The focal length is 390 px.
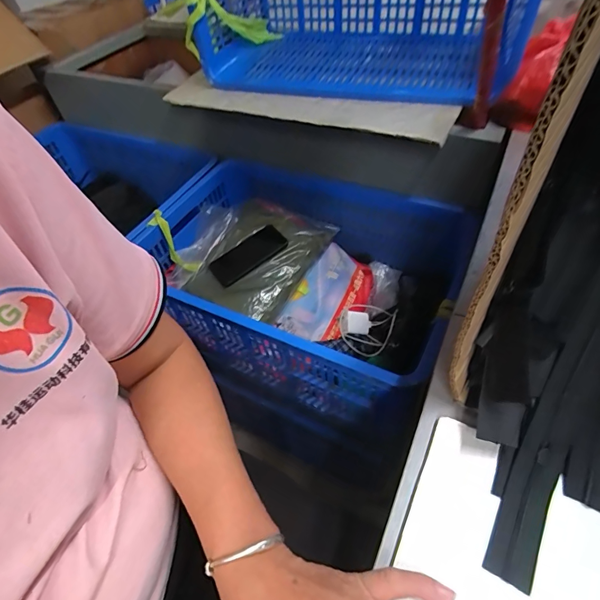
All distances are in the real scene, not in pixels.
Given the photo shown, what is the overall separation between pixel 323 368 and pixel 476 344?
0.321m

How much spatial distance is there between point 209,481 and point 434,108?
0.688 meters

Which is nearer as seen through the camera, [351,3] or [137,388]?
[137,388]

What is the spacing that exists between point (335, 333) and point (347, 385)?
18.2cm

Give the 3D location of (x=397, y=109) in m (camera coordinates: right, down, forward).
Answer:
(0.174, -0.340, 0.697)

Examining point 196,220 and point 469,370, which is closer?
point 469,370

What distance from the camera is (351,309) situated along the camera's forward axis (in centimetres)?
81.5

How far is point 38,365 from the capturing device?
212mm

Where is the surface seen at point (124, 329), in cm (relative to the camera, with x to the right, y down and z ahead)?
(-13.8, 2.3, 30.6)

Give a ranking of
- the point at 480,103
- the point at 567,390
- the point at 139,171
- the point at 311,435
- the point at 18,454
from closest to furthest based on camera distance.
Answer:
1. the point at 18,454
2. the point at 567,390
3. the point at 480,103
4. the point at 311,435
5. the point at 139,171

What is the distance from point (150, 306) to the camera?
0.326 metres

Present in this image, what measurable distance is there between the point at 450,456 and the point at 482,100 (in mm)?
551

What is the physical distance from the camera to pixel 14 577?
0.212 metres

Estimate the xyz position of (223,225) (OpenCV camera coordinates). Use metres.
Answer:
(-0.177, -0.172, 0.902)

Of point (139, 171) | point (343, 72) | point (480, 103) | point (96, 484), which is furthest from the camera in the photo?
point (139, 171)

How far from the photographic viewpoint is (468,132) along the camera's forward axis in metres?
0.645

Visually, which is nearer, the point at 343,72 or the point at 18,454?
the point at 18,454

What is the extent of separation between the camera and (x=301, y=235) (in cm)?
85.9

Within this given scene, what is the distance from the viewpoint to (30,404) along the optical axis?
214 millimetres

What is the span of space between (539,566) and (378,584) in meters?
0.113

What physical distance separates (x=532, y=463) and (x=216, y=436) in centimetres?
25.3

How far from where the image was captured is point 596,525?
0.925ft

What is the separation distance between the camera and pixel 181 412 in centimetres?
33.8
